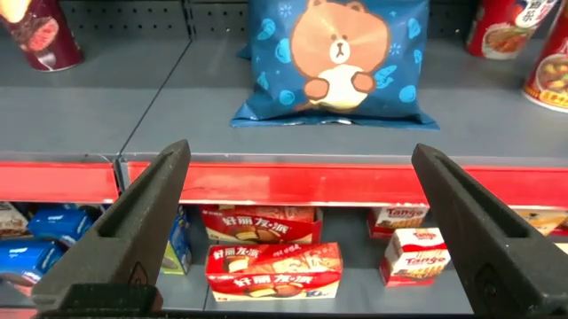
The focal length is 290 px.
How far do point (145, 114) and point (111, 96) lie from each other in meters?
0.067

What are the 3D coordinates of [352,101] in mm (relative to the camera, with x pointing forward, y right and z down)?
(305, 74, -60)

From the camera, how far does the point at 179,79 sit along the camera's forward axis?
0.388 meters

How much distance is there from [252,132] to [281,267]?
0.994ft

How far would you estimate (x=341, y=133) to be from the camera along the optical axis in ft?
1.002

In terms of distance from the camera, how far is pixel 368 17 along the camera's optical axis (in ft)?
0.916

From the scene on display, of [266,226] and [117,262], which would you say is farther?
[266,226]

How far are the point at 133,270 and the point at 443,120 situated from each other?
331 millimetres

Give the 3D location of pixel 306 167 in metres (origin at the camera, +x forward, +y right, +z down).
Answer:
(0.276, 0.023, 0.009)

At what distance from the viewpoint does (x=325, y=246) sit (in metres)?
0.540

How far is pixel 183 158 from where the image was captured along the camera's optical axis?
0.376 ft

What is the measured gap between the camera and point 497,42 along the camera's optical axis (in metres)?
0.412

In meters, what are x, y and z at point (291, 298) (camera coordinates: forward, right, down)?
(0.569, 0.018, 0.275)

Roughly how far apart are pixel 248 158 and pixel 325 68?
11.5 centimetres

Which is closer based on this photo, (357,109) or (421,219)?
(357,109)

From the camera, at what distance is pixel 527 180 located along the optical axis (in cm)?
27.3

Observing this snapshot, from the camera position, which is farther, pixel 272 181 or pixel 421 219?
pixel 421 219

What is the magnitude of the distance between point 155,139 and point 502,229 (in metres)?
0.289

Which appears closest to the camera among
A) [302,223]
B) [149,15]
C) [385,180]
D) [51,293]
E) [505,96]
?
[51,293]

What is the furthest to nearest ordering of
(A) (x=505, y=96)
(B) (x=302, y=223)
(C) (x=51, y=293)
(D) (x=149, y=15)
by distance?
1. (B) (x=302, y=223)
2. (D) (x=149, y=15)
3. (A) (x=505, y=96)
4. (C) (x=51, y=293)

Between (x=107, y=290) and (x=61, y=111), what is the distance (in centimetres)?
35.4

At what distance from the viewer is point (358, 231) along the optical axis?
673 mm

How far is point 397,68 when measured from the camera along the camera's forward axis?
29.9 cm
